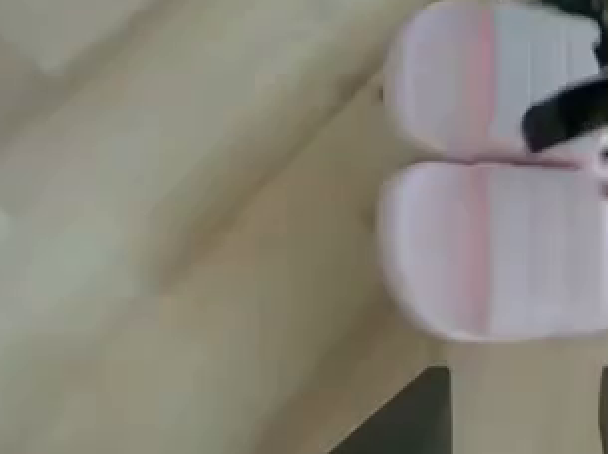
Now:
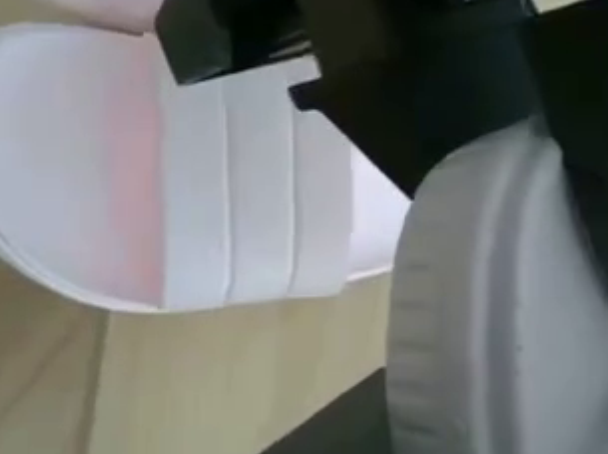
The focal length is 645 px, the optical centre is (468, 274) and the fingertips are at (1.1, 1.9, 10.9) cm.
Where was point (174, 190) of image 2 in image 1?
[498, 257]
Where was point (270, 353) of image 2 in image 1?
[548, 376]
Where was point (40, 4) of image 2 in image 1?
[422, 152]
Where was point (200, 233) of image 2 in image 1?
[512, 286]
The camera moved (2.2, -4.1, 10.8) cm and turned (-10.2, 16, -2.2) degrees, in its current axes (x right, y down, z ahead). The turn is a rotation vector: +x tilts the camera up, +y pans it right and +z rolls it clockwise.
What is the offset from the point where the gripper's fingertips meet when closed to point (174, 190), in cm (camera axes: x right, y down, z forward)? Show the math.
In image 1: (498, 257)
Lens distortion: small
With the camera's turn undone = (498, 257) rotated by (10.2, -16, 2.2) degrees = (316, 135)
Disparity in x = 316 - 174 = 142 px
Pixels from centre = 316 - 468 = -152 px
Depth = (focal length · move right - pixels from centre · move ahead) / disparity = (645 · 2.2 - (-152) · 10.8) / 142 = (1419 - (-1641.6)) / 142 = 3060.6 / 142 = 21.6 cm
Right of the camera = (x - centre x) · depth / focal length = (174 - 468) · 21.6 / 645 = -9.8 cm
Down from the camera = (y - centre y) · depth / focal length = (190 - 274) · 21.6 / 645 = -2.8 cm
From the fingertips = (right, down, depth) - fingertips = (-9.8, -2.8, 21.6) - (1.1, 1.9, 10.9) = (-10.9, -4.7, 10.7) cm
Is that point where the fingertips would close? no
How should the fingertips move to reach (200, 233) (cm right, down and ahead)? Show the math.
In image 1: (512, 286)
Lens distortion: small
With the camera's turn undone = (512, 286) rotated by (10.2, -16, 2.2) degrees = (330, 167)
Disparity in x = 330 - 200 = 130 px
Pixels from centre = 330 - 468 = -138 px
Depth = (focal length · move right - pixels from centre · move ahead) / disparity = (645 · 2.2 - (-138) · 10.8) / 130 = (1419 - (-1490.4)) / 130 = 2909.4 / 130 = 22.4 cm
Right of the camera = (x - centre x) · depth / focal length = (200 - 468) · 22.4 / 645 = -9.3 cm
Down from the camera = (y - centre y) · depth / focal length = (233 - 274) · 22.4 / 645 = -1.4 cm
From the fingertips = (right, down, depth) - fingertips = (-9.3, -1.4, 22.4) - (1.1, 1.9, 10.9) = (-10.4, -3.3, 11.5) cm
Is that point where the fingertips would close? no
